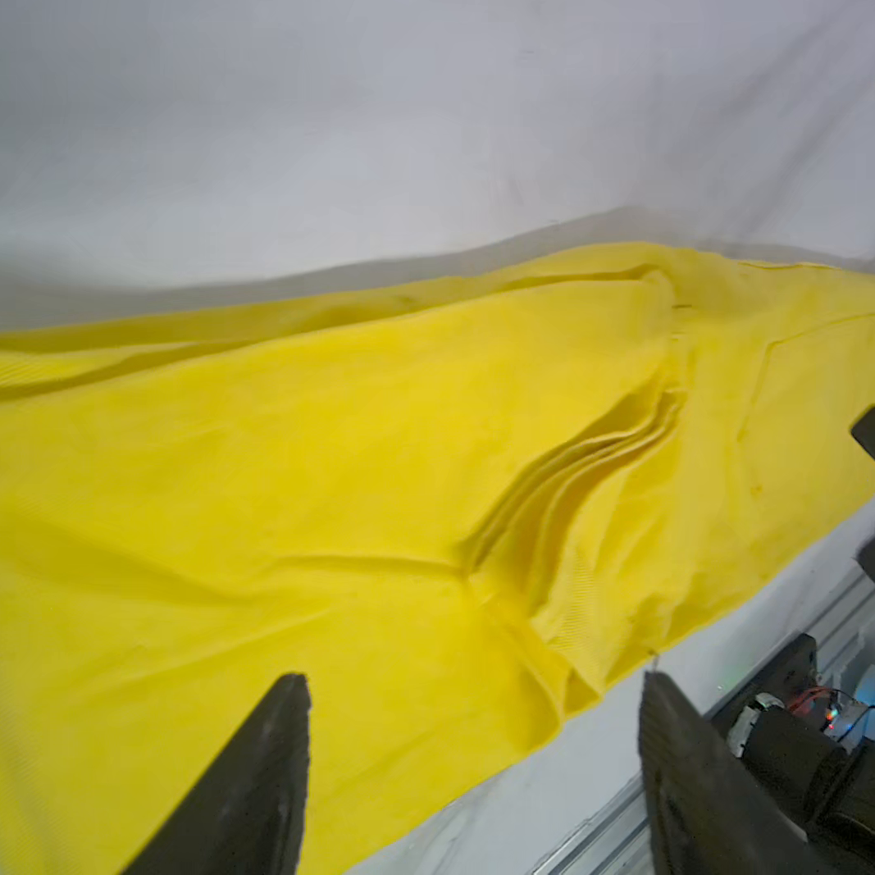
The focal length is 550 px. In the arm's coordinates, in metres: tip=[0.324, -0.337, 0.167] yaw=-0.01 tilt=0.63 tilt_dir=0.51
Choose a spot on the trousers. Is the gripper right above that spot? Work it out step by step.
Trousers: at (288, 488)
Spot straight below the gripper: (247, 472)
Offset right in the image: about 0.015 m
Offset up in the image: about -0.009 m
Image right, in the arm's axes = (cos(yaw), sin(yaw)) = (cos(-0.01), sin(-0.01)) = (1.000, -0.010)
Image up, in the arm's axes = (-sin(yaw), cos(yaw)) = (0.010, 1.000)
Move = offset right * image right + offset up * image up = 0.015 * (1.000, -0.010) + (-0.009) * (0.010, 1.000) = (0.015, -0.009) m
Target = tip + move = (0.324, -0.337) + (0.015, -0.009) = (0.339, -0.346) m
Distance to move = sqrt(0.015^2 + (-0.009)^2) = 0.017 m
Lined up (within 0.02 m)? 0.017 < 0.02, so yes
